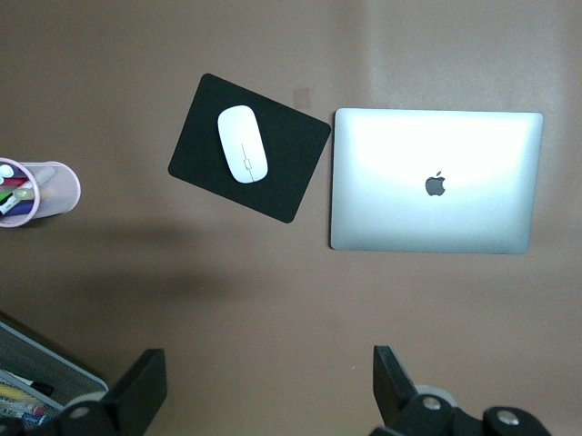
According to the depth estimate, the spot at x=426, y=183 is 52.2 centimetres from the camera.
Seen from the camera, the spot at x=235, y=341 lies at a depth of 57.7 centimetres.
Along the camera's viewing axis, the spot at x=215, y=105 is 51.9 centimetres out.
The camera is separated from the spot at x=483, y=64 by 50.2 centimetres.
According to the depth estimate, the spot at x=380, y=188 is 52.5 centimetres from the camera.
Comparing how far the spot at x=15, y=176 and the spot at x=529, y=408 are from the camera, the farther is the spot at x=529, y=408.
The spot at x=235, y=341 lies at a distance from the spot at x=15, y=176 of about 38.6 centimetres.
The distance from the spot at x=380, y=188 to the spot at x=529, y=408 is 45.1 centimetres.
